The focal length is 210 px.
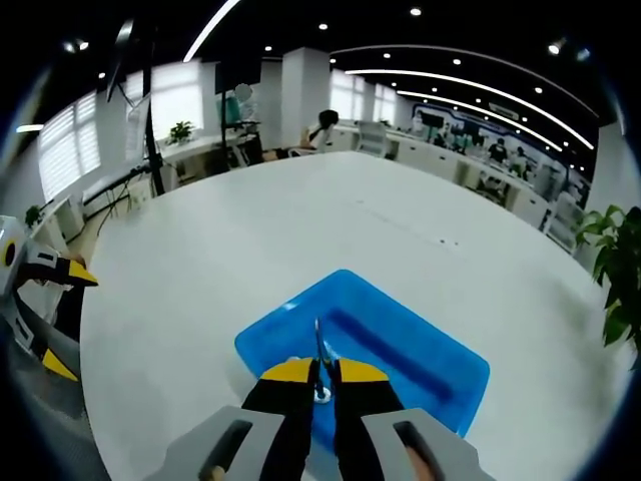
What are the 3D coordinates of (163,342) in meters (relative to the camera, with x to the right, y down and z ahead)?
(-0.172, 0.094, 0.167)

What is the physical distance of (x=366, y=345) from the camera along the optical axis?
188 millimetres

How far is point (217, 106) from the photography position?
1363 mm

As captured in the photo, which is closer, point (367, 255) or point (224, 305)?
point (224, 305)

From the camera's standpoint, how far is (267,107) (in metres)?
3.707

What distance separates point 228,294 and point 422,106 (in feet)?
22.746

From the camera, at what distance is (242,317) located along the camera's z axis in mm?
209

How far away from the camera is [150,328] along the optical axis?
175mm

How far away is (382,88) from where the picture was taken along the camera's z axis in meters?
4.694

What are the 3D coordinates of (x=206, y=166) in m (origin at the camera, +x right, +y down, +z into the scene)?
(-1.500, -1.142, 2.266)

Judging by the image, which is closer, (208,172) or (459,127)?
(208,172)

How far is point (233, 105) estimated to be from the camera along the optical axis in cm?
126.9

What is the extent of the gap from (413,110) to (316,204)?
6.831 m

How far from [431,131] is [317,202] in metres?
5.490

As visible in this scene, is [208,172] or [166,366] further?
[208,172]

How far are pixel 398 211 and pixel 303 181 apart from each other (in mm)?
270

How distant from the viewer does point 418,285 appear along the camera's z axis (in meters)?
0.261

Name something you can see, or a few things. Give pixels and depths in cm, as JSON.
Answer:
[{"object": "container", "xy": [421, 360], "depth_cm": 16.0}]
